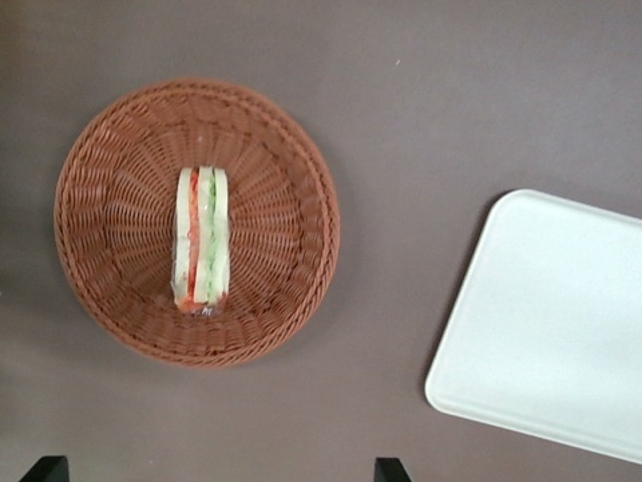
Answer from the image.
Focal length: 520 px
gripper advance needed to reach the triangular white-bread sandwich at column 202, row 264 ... 13.0 inches
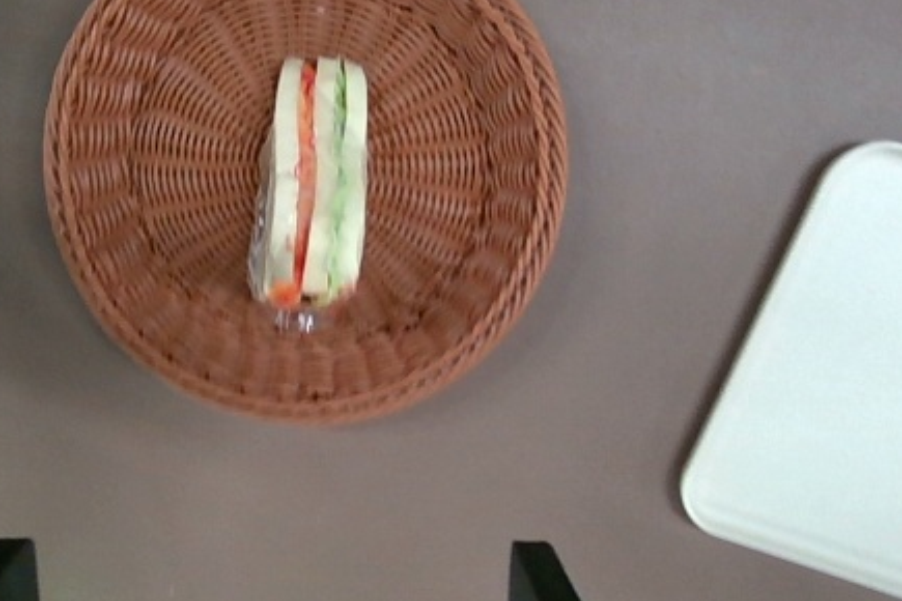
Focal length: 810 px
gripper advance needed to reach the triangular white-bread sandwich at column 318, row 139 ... 11.1 inches
